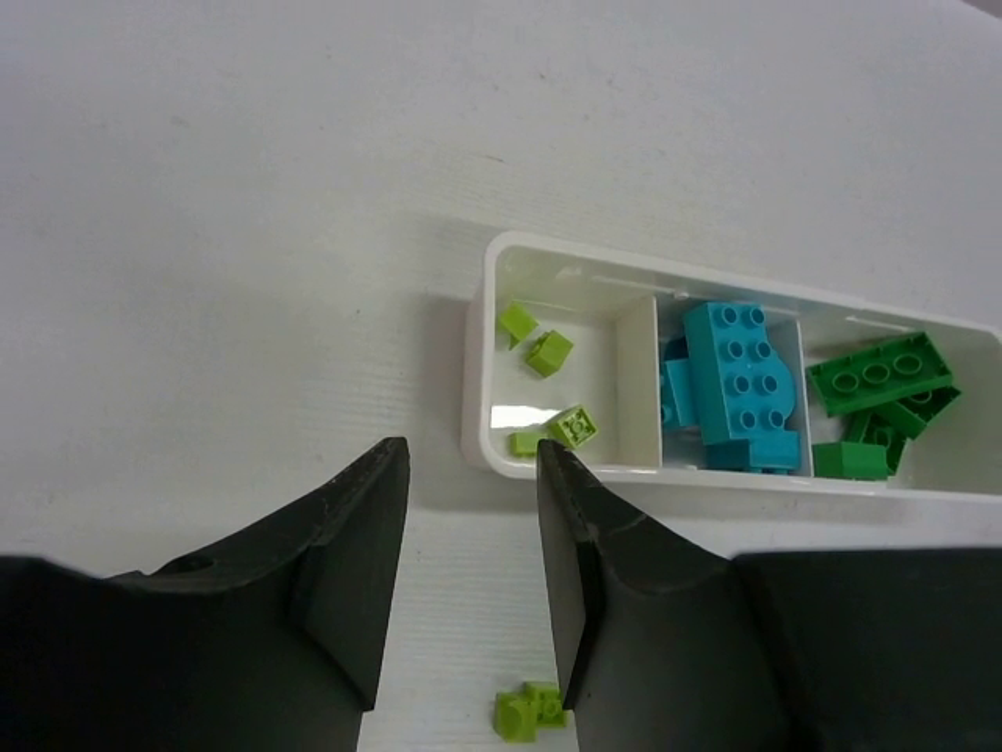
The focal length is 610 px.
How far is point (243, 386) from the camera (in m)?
0.258
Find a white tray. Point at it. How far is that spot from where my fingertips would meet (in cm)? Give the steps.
Where the fingertips would meet: at (480, 451), depth: about 14.9 cm
White tray: at (617, 301), depth: about 29.5 cm
Forward = object depth - fingertip depth = 29.5 - 14.9 = 14.6 cm
Right of the fingertips: about 6.0 cm
Down from the fingertips: about -5.6 cm
Distance = sqrt(forward^2 + right^2 + down^2) = sqrt(14.6^2 + 6.0^2 + (-5.6)^2) = 16.7 cm
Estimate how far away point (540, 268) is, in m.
0.264
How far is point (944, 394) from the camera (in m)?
0.334
